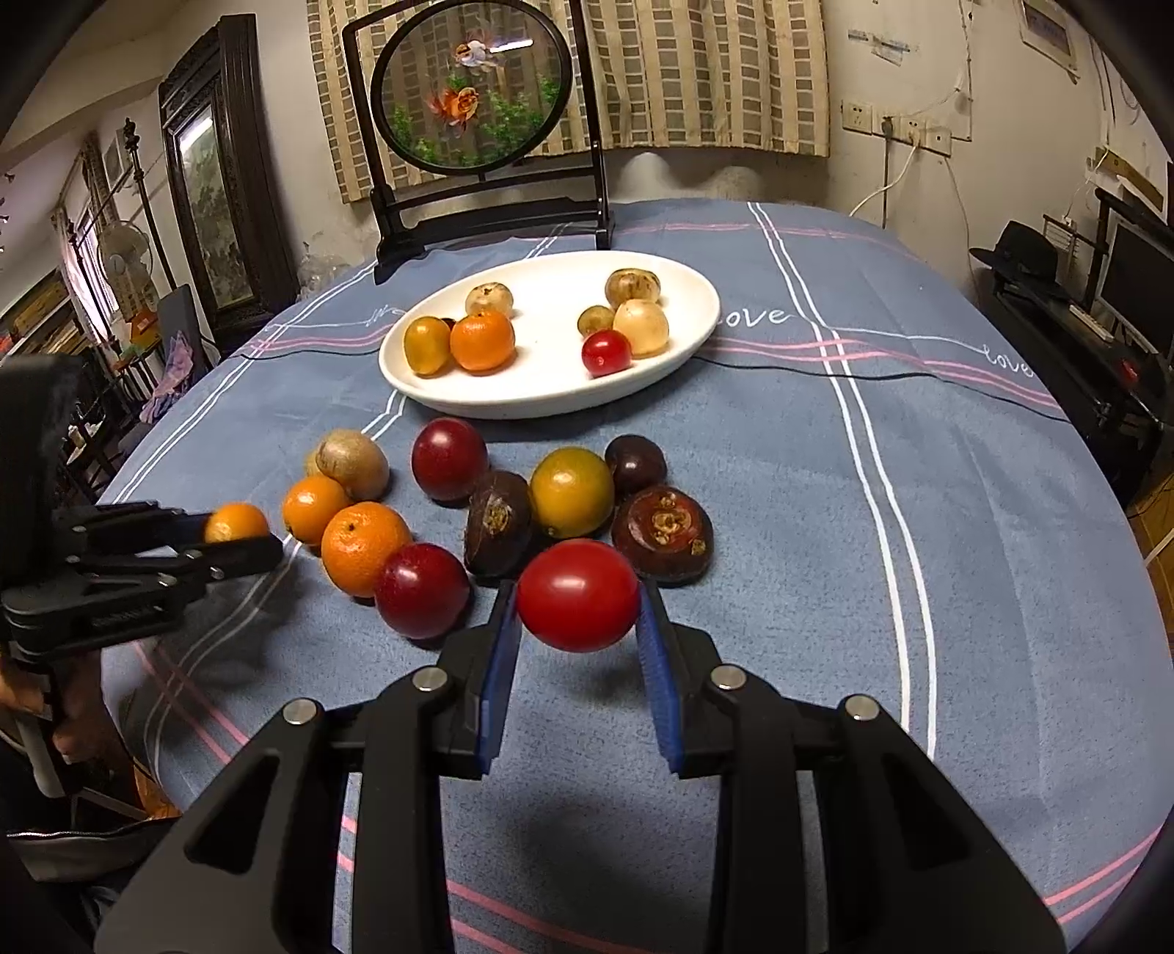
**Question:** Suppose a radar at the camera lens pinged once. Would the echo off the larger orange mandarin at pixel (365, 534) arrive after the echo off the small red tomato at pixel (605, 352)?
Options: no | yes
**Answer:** no

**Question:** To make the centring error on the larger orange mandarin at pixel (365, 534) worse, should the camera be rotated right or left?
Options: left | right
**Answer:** right

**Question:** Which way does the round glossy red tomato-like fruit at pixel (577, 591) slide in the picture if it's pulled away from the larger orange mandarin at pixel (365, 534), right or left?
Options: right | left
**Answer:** right

